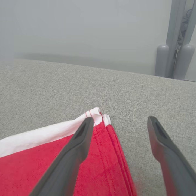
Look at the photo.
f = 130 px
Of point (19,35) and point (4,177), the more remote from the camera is point (19,35).
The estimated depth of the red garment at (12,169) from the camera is 16.5 cm.
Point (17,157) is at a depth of 17.3 cm.
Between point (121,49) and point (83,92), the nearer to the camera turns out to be point (83,92).
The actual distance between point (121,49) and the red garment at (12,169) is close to 44.6 cm.
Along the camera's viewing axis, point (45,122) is 21.3 cm out.
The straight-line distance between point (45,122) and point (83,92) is 7.4 cm.
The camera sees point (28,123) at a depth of 22.1 cm.
